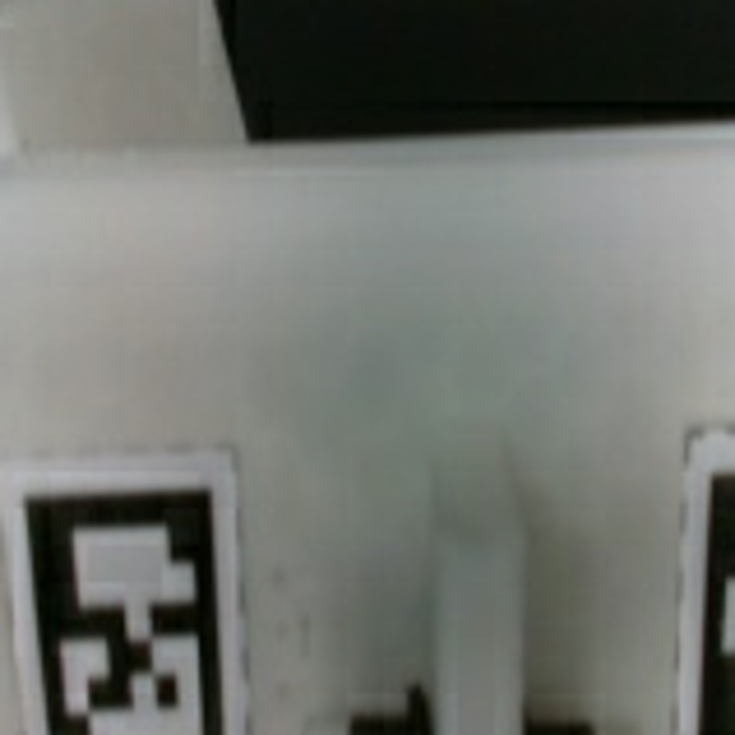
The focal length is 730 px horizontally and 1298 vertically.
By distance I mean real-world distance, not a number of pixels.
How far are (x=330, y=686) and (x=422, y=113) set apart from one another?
0.270ft

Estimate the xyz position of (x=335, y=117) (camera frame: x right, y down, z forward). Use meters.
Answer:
(-0.007, -0.029, 0.152)

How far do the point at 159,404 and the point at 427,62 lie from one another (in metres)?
0.082

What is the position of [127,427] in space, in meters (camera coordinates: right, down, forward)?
(-0.025, 0.004, 0.078)

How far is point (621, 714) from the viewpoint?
79mm

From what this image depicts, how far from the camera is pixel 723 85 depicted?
12.7 cm

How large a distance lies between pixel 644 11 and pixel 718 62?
0.014 metres

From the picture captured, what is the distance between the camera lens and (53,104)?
0.115 metres

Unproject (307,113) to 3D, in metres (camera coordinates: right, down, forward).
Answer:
(-0.012, -0.030, 0.154)

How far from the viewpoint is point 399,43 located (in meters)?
0.144

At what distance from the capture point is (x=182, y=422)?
0.078 meters

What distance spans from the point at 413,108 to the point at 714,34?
56mm

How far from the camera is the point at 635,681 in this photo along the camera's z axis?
78 millimetres

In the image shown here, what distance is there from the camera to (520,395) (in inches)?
2.95

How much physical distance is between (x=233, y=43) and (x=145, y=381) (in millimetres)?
87

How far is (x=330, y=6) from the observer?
0.147 metres

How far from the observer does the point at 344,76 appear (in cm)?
14.9
